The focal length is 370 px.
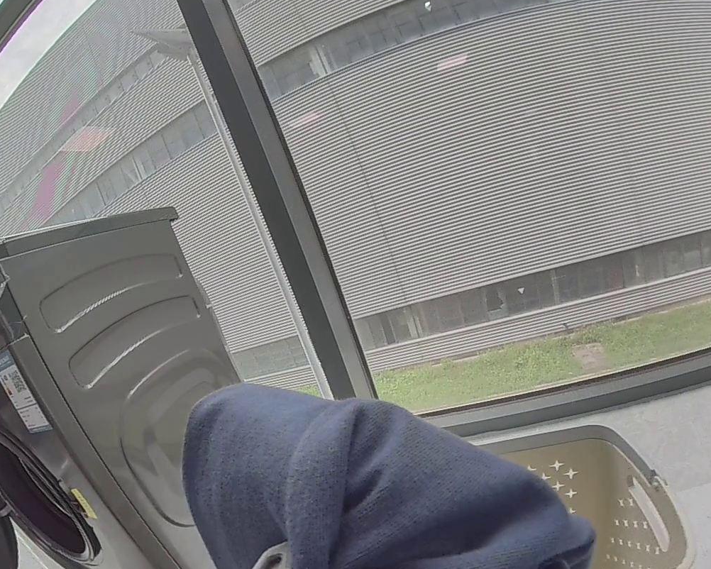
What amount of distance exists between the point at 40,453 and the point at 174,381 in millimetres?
236

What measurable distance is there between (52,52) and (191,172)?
0.797m

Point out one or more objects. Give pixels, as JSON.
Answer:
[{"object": "cloth", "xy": [418, 506]}]

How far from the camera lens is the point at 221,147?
979mm

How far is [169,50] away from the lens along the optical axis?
3.008 ft

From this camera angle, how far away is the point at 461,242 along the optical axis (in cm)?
98.5

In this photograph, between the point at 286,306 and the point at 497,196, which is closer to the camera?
the point at 497,196

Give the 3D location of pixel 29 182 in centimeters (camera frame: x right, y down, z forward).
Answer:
(-127.3, -47.5, 113.9)

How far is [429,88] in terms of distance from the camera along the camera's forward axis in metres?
0.900

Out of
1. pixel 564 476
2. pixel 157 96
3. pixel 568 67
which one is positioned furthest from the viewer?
pixel 157 96

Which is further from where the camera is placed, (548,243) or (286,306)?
(286,306)

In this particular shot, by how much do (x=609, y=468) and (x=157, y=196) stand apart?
1.267m

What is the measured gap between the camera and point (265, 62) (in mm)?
930

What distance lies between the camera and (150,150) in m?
1.017

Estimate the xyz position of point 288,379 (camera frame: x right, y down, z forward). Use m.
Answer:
(-0.216, 0.307, 1.160)

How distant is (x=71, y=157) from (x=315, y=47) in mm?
920

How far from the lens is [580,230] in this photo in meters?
0.925

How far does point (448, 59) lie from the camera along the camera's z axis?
873 mm
